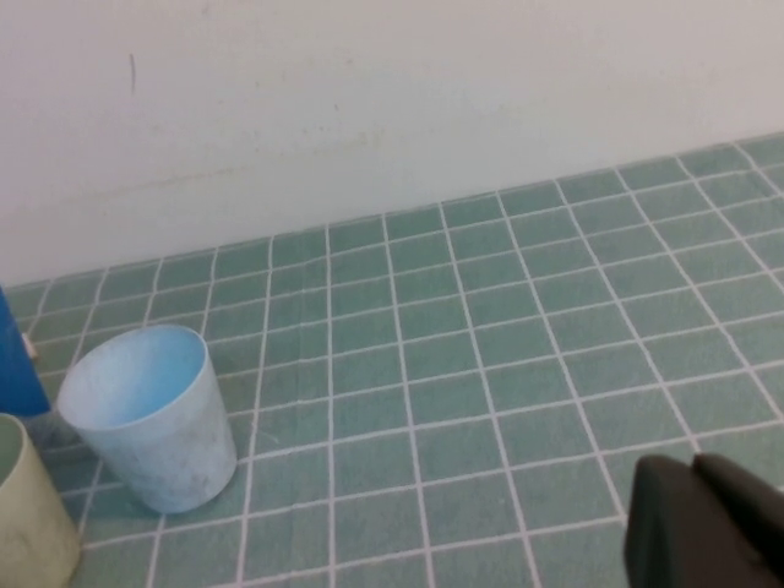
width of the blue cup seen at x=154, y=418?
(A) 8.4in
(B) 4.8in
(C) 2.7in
C
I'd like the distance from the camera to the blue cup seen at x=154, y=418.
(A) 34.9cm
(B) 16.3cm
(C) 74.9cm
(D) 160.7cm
A
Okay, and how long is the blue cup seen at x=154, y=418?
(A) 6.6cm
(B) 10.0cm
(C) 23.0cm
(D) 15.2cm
B
